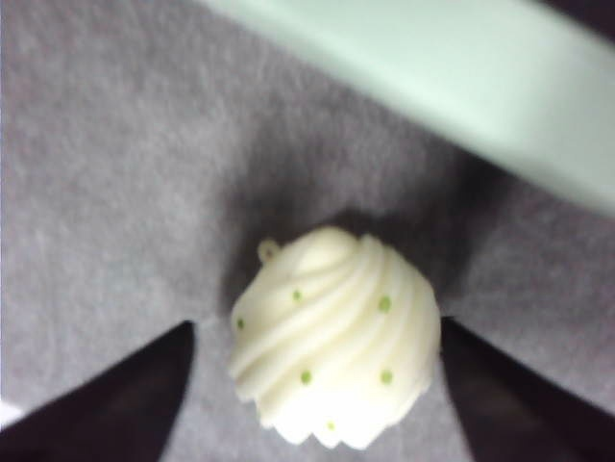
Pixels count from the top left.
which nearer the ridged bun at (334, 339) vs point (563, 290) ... The ridged bun at (334, 339)
